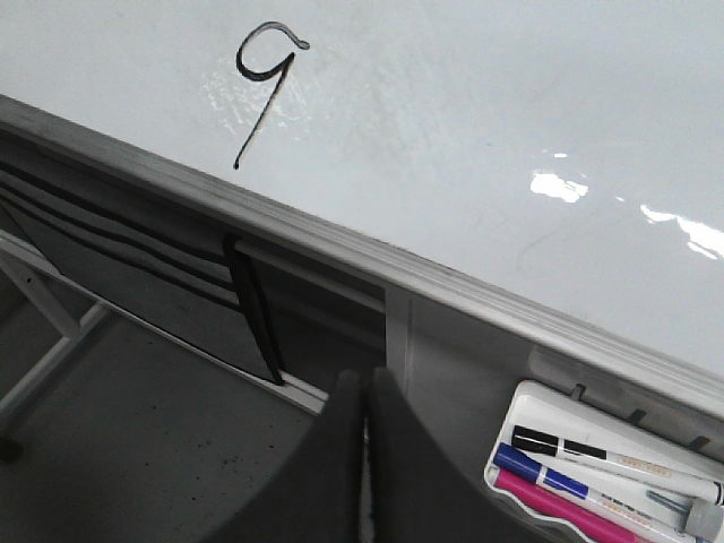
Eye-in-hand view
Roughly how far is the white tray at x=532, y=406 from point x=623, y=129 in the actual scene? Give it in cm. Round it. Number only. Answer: 22
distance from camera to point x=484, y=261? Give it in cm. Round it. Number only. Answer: 29
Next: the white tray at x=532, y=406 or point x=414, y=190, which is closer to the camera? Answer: point x=414, y=190
